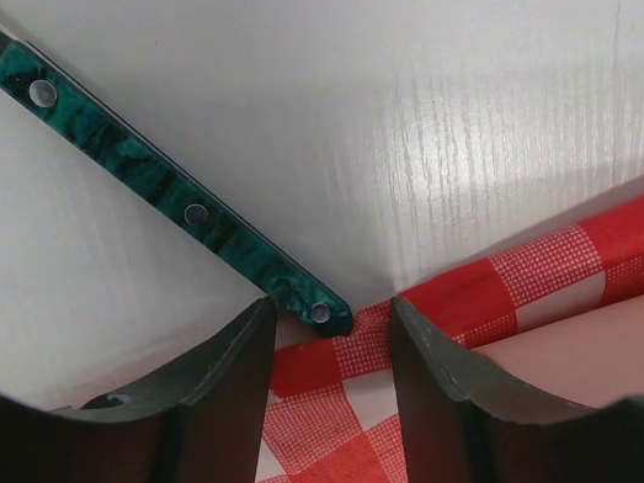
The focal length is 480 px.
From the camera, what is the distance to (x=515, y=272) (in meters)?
0.135

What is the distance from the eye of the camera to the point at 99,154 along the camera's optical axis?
12.2cm

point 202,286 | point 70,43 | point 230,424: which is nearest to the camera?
point 230,424

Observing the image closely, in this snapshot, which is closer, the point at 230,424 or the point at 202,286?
the point at 230,424

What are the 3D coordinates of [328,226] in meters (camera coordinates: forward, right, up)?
(0.133, 0.001, 0.004)

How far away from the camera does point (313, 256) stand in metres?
0.136

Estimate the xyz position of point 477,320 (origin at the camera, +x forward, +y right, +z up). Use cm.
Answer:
(13.5, 4.3, -2.3)

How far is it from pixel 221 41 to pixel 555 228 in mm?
103

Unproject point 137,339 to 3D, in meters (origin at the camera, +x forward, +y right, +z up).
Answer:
(0.142, -0.055, -0.029)

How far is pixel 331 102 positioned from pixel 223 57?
28 millimetres

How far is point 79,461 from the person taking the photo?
0.044 m

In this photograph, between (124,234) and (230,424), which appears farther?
(124,234)

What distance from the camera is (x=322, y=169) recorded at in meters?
0.128

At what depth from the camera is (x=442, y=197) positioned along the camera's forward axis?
13.2 cm

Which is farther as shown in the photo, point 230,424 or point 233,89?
point 233,89

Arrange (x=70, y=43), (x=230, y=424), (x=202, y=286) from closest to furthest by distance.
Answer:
1. (x=230, y=424)
2. (x=70, y=43)
3. (x=202, y=286)

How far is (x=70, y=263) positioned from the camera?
0.439 ft

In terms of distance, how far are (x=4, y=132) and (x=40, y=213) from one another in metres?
0.022

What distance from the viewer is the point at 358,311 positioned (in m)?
0.142

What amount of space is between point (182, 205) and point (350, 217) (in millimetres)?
45

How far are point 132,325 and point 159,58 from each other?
0.074 metres

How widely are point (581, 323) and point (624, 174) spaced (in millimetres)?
43

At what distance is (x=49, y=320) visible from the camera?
139 mm
